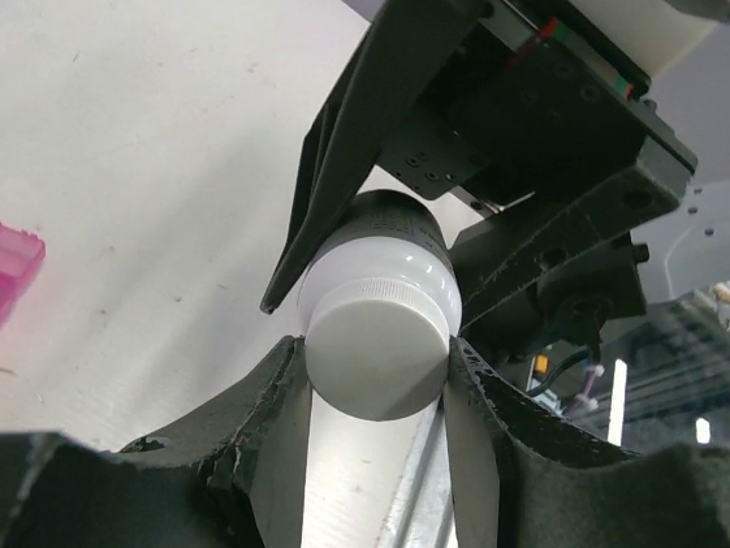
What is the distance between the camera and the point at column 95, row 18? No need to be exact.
It's roughly 15 in from the lens.
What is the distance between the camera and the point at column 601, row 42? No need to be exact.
It's roughly 5 in from the lens.
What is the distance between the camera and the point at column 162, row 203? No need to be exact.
It's roughly 14 in from the lens.
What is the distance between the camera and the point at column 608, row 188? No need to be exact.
It's roughly 6 in from the lens.
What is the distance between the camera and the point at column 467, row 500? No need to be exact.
It's roughly 4 in from the lens.
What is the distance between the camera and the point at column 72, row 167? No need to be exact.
It's roughly 13 in from the lens.
